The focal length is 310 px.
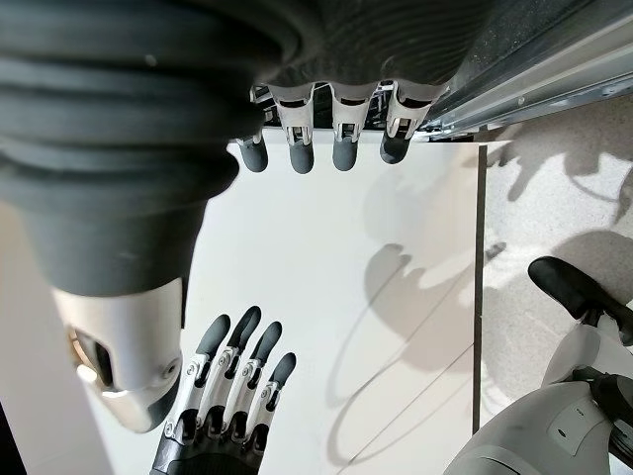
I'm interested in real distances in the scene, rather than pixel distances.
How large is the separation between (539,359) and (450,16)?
0.769 m

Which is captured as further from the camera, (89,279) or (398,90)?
(398,90)

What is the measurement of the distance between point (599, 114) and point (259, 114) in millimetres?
691

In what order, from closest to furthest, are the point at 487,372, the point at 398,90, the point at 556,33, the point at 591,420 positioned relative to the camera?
the point at 398,90 < the point at 556,33 < the point at 591,420 < the point at 487,372

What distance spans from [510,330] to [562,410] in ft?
1.573

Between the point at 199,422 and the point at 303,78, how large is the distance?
18.5 centimetres

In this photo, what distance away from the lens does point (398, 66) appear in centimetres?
7.9

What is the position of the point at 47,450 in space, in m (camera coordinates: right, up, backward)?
(-0.169, -0.134, -0.208)

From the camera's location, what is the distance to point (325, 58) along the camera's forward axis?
72 millimetres

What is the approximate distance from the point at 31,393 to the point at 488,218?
756mm

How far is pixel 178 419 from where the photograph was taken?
0.575ft

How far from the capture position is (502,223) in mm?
646

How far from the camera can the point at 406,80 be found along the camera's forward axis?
0.088 meters

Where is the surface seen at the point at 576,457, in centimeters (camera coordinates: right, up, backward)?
(19.1, -14.3, -21.3)

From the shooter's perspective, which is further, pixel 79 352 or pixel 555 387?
pixel 555 387

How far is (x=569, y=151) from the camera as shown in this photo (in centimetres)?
54.5

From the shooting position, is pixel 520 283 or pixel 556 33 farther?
pixel 520 283

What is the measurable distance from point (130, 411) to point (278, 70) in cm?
8.7

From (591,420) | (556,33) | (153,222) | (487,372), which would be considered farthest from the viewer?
(487,372)

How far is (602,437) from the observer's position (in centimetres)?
23.9

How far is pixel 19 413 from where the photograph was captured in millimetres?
197

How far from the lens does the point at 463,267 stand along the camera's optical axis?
1.899ft

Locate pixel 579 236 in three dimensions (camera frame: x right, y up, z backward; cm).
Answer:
(49.4, 2.6, -55.4)
